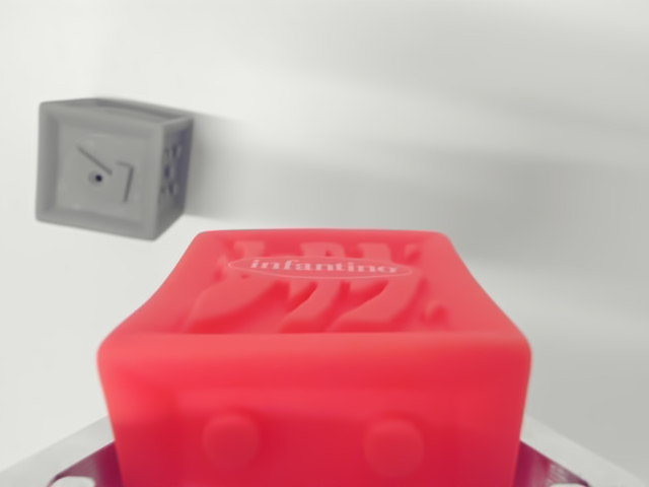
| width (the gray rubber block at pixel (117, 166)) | 69 millimetres |
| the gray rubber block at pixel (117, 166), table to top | 50 millimetres |
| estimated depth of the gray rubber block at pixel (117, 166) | 231 millimetres |
